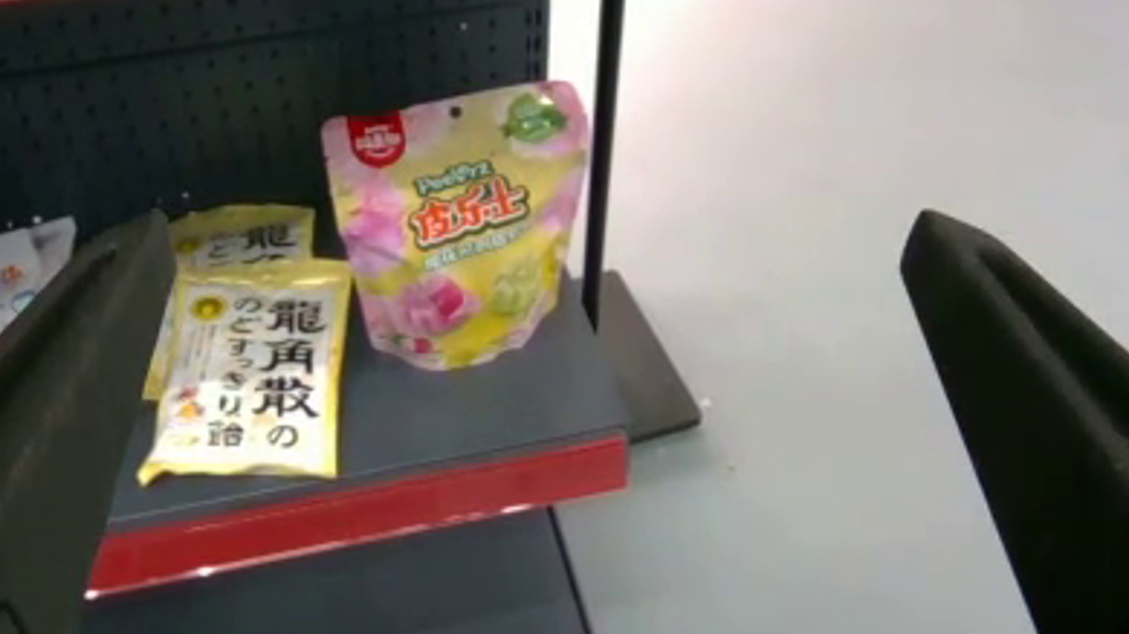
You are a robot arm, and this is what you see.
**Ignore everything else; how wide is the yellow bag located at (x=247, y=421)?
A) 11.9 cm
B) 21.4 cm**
A)

